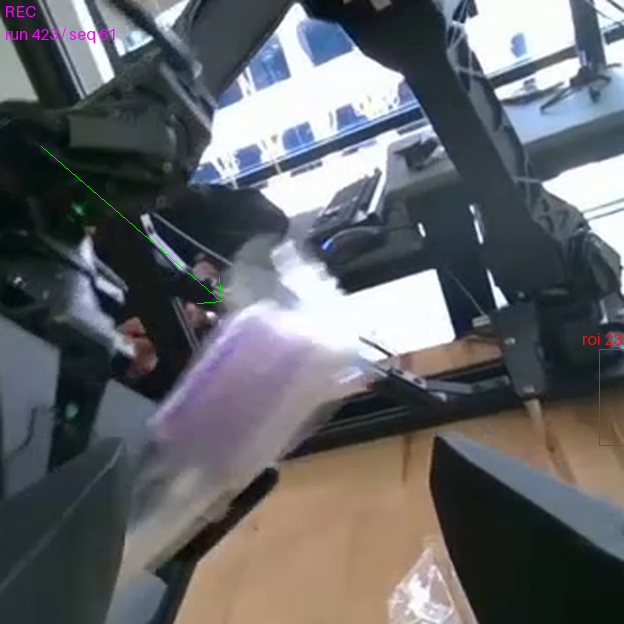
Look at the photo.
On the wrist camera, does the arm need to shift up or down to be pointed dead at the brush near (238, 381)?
up
